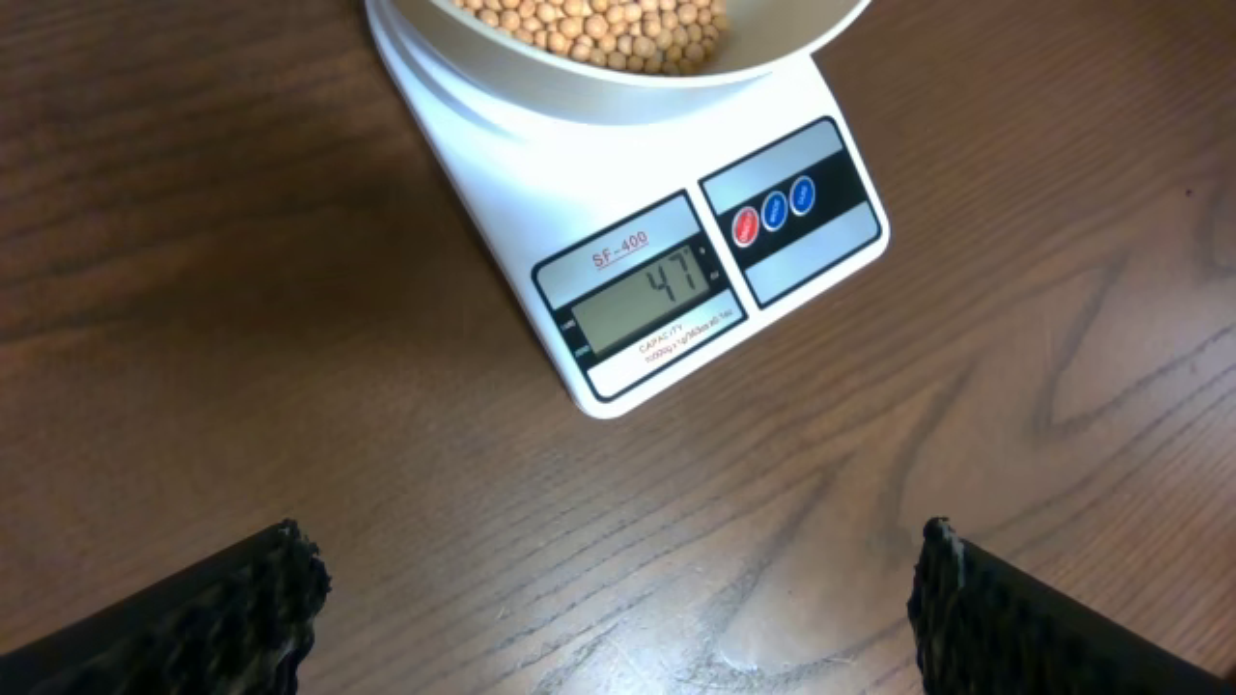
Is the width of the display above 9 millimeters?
yes
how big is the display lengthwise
around 51 millimeters
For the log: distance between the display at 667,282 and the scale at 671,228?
around 20 millimeters
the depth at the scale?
around 232 millimeters
